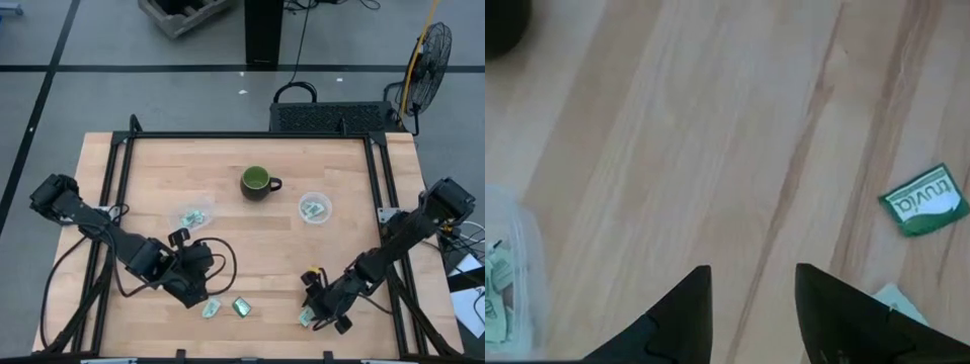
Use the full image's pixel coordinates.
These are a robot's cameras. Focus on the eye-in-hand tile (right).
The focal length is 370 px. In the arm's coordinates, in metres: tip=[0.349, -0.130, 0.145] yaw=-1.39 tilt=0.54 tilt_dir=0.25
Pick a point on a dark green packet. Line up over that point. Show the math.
Dark green packet: pixel (925, 203)
Where the gripper would land: (741, 281)
Offset right in the picture ≈ 0.127 m
Offset up in the picture ≈ 0.052 m
Picture right, in the arm's axes = (cos(yaw), sin(yaw)) = (cos(-1.39), sin(-1.39)) = (0.180, -0.984)
Picture up, in the arm's axes = (-sin(yaw), cos(yaw)) = (0.984, 0.180)
Move = offset right * picture right + offset up * picture up = 0.127 * (0.180, -0.984) + 0.052 * (0.984, 0.180) = (0.074, -0.116) m
Goal = tip + move = (0.349, -0.130) + (0.074, -0.116) = (0.423, -0.246) m
Distance to move = sqrt(0.074^2 + (-0.116)^2) = 0.138 m
Lined up to begin with (within 0.02 m)? 0.138 >= 0.02, so no
